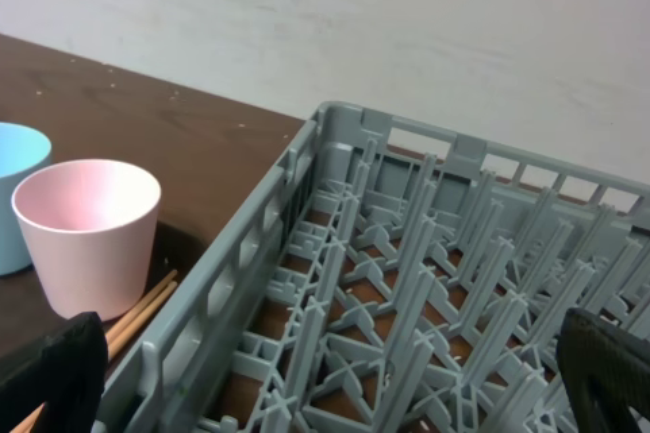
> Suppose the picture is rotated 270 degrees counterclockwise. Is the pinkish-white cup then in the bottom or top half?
top
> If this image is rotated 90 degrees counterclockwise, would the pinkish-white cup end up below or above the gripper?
below
